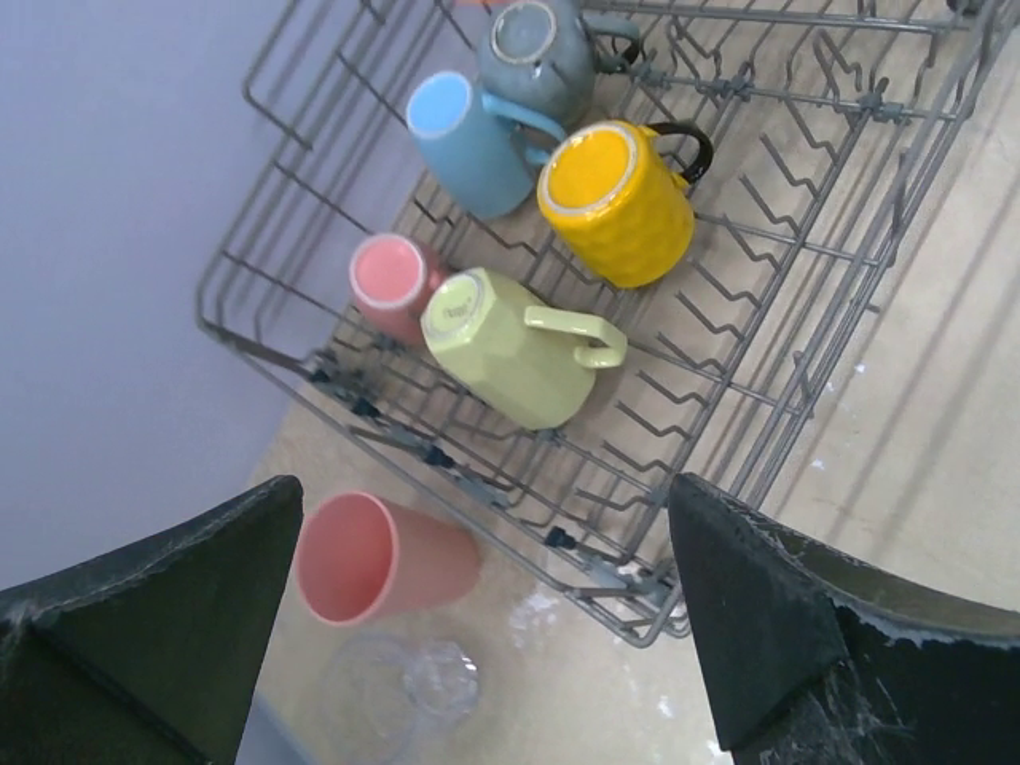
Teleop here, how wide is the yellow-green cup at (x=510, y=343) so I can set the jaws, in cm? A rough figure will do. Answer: 8 centimeters.
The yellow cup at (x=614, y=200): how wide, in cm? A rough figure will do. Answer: 11 centimeters.
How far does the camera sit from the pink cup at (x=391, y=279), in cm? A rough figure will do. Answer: 46 centimeters.
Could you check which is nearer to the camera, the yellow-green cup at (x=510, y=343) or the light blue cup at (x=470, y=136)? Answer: The yellow-green cup.
